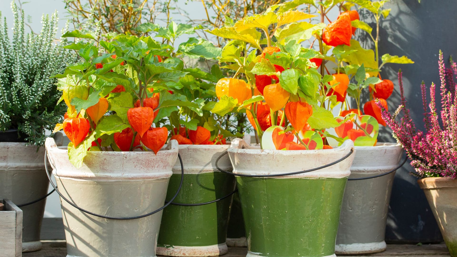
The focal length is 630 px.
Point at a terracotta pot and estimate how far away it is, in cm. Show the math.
Position in the image: (367, 200)
Opposite edges: (354, 253), (381, 143)
Size in pixels = sqrt((381 - 354)^2 + (253 - 143)^2) = 113 px
Real size ≈ 19.9 cm
Distance from the camera = focal length * real size / size in pixels = 630 * 19.9 / 113 = 110.9 cm
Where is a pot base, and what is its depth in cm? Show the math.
Position in the image: (193, 251)
Opposite edges: (156, 252), (227, 250)
Size in pixels = sqrt((227 - 156)^2 + (252 - 250)^2) = 71 px
Real size ≈ 12.2 cm
Distance from the camera = focal length * real size / size in pixels = 630 * 12.2 / 71 = 108.3 cm
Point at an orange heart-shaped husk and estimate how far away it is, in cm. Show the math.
Position in the image: (338, 32)
Opposite edges: (326, 44), (350, 18)
Size in pixels = sqrt((350 - 326)^2 + (44 - 18)^2) = 35 px
Real size ≈ 6.2 cm
Distance from the camera = focal length * real size / size in pixels = 630 * 6.2 / 35 = 111.6 cm
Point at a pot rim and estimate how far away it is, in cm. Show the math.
Position in the image: (295, 156)
Opposite edges: (230, 159), (351, 163)
Size in pixels = sqrt((351 - 230)^2 + (163 - 159)^2) = 121 px
Real size ≈ 18.4 cm
Distance from the camera = focal length * real size / size in pixels = 630 * 18.4 / 121 = 95.8 cm
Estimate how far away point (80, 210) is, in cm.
94.6
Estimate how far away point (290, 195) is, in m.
0.954
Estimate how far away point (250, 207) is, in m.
0.996
